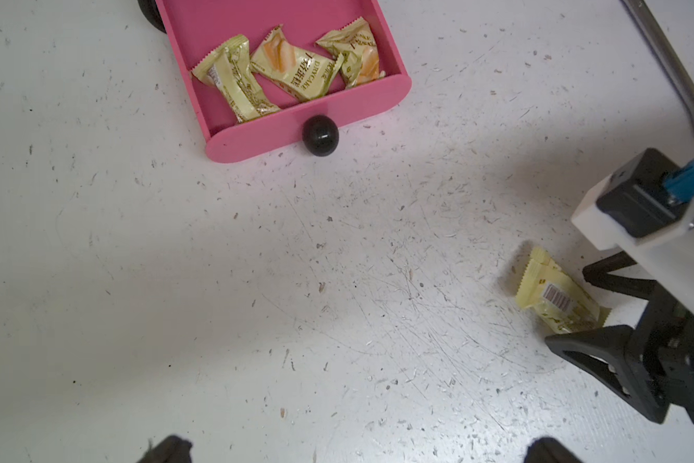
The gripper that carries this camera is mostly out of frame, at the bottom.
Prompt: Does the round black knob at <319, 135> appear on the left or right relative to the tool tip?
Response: Left

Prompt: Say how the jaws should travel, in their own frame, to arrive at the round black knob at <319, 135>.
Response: Left by 1.3 inches, then up by 1.7 inches, then forward by 9.0 inches

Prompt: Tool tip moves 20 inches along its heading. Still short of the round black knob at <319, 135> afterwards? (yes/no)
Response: No

